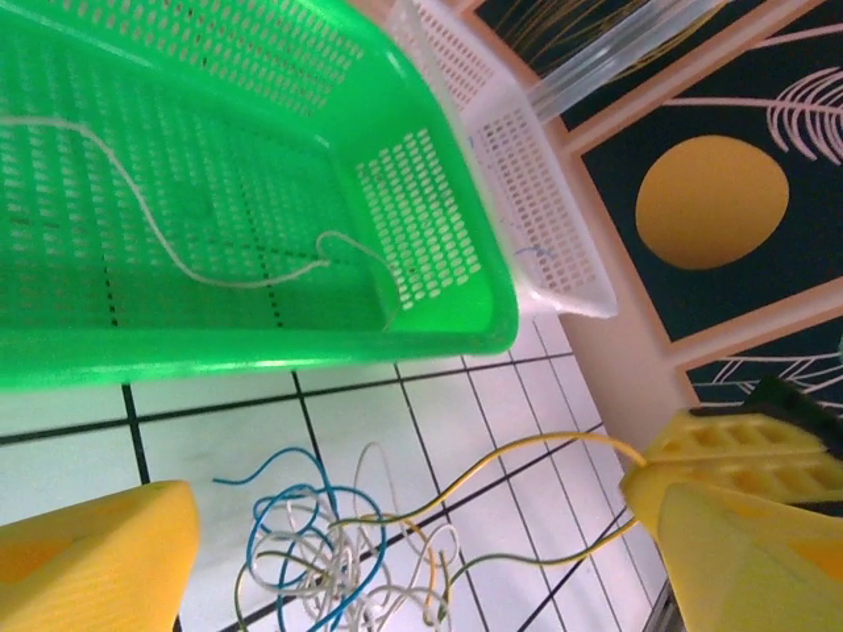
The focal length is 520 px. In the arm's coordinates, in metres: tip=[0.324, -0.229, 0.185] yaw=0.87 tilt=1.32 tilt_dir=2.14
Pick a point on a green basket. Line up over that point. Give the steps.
Green basket: pixel (270, 125)
Going straight down, the gripper lands at: (44, 630)
Error right in the picture ≈ 0.004 m
Error up in the picture ≈ 0.335 m
Picture right, in the arm's axes = (cos(yaw), sin(yaw)) = (cos(0.87), sin(0.87)) = (0.645, 0.764)
Picture up, in the arm's axes = (-sin(yaw), cos(yaw)) = (-0.764, 0.645)
Move = error right · picture right + error up · picture up = 0.004 · (0.645, 0.764) + 0.335 · (-0.764, 0.645) = (-0.253, 0.219) m
Goal = tip + move = (0.324, -0.229) + (-0.253, 0.219) = (0.071, -0.010) m
Distance to move = √((-0.253)² + 0.219²) = 0.335 m
Lined up before the move (within 0.02 m)? 0.335 ≥ 0.02, so no
